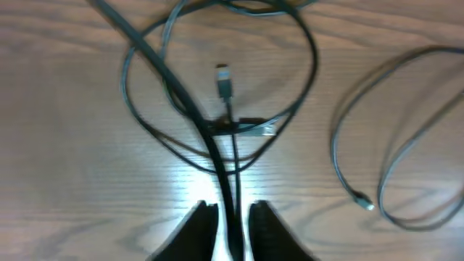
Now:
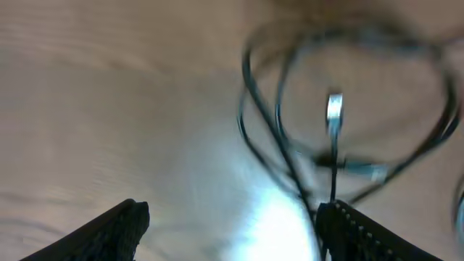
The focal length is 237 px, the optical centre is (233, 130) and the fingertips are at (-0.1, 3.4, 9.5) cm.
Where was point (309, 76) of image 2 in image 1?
[192, 46]
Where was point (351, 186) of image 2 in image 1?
[250, 147]
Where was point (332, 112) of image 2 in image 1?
[222, 82]
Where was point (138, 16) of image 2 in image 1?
out of view
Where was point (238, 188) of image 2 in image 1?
[144, 174]
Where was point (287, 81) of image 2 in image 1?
[169, 46]
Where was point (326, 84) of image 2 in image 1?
[210, 52]
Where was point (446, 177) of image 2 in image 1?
[321, 122]
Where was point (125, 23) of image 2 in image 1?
out of view
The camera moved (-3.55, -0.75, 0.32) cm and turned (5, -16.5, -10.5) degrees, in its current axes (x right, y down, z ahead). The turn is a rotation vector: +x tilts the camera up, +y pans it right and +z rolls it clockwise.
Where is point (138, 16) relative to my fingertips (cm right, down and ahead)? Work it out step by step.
In image 1: out of view, so can't triangulate
Depth by eye ≈ 25.4 cm
Right of the camera ≈ -10.4 cm
Down from the camera ≈ -12.4 cm
From the fingertips = (right, down, depth) − fingertips = (-10.4, -12.4, 25.4) − (-0.1, 3.4, 9.5) = (-10.3, -15.8, 15.9) cm
Would closing now pinch that exact spot? no
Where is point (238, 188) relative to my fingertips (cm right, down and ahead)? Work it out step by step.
In image 1: (144, 174)
Lens distortion: small
Without the rotation = (144, 174) rotated by (-5, 16.5, 10.5) degrees = (207, 182)
Shift in x = 207 − 238 = -31 px
Pixels from centre = 207 − 233 = -26 px
Depth = (focal length × move right − pixels from centre × move ahead) ÷ shift = (237 × (-3.55) − (-26) × 0.32) ÷ (-31) = (-841.35 − (-8.32)) ÷ (-31) = -833.03 ÷ (-31) = 26.9 cm
Right of the camera = (x − centre x) × depth ÷ focal length = (238 − 233) × 26.9 ÷ 237 = 0.6 cm
Down from the camera = (y − centre y) × depth ÷ focal length = (188 − 130) × 26.9 ÷ 237 = 6.6 cm
From the fingertips = (right, down, depth) − fingertips = (0.6, 6.6, 26.9) − (-0.1, 3.4, 9.5) = (0.7, 3.2, 17.4) cm
Would closing now pinch that exact spot? no
